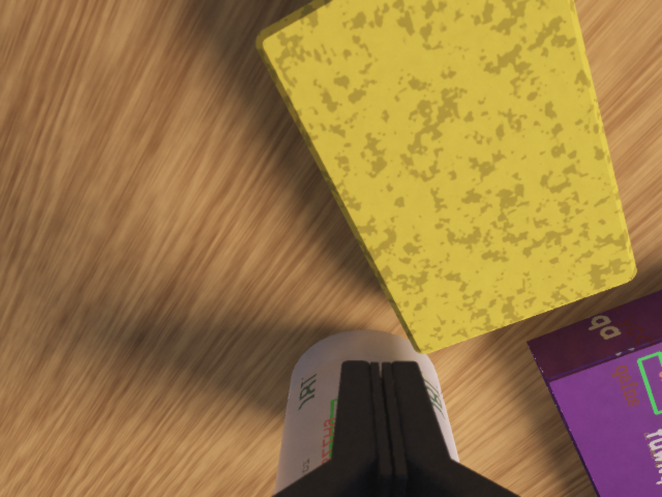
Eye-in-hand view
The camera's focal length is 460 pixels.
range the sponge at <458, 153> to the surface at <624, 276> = 63 mm
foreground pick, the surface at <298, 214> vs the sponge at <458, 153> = the sponge at <458, 153>
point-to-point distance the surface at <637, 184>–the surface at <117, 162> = 168 mm
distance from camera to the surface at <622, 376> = 156 mm
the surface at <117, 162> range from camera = 149 mm
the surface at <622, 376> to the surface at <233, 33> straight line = 166 mm
